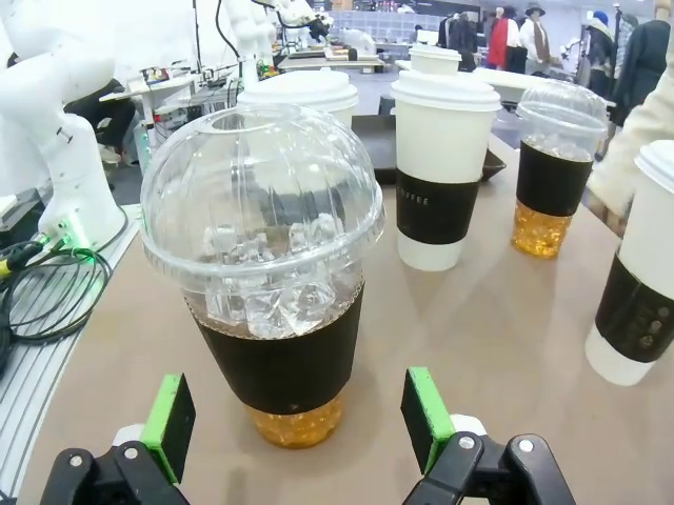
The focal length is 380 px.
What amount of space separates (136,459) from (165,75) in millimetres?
2393

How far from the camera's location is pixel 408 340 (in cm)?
27.5

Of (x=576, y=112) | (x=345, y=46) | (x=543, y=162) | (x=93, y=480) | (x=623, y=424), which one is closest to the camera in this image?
(x=93, y=480)

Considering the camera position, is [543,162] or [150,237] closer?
[150,237]

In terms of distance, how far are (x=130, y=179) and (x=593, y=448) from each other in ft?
11.10

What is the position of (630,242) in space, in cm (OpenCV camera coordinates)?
(18.8, -1.2, 19.3)

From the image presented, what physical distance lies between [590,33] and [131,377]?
450.1 centimetres

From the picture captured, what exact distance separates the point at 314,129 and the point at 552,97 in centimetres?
27.3

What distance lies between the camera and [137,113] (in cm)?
251.9

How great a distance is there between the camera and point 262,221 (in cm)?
10.5

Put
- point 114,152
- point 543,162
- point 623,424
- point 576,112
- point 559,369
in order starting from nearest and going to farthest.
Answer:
point 623,424
point 559,369
point 576,112
point 543,162
point 114,152

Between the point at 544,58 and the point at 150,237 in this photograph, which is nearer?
the point at 150,237

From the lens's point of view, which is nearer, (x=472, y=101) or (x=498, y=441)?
(x=498, y=441)

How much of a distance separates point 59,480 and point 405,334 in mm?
248

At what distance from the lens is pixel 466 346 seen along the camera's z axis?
0.873 ft

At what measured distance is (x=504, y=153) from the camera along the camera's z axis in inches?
24.82

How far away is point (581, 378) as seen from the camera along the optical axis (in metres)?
0.23

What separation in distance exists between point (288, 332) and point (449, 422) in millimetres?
61

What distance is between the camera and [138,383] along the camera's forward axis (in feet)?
0.79

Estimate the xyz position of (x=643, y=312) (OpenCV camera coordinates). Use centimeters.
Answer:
(19.5, 3.3, 18.5)

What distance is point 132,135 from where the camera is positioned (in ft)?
9.03

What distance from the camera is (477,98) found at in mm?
242

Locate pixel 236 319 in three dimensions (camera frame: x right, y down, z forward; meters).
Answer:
(-0.034, 0.019, 0.123)
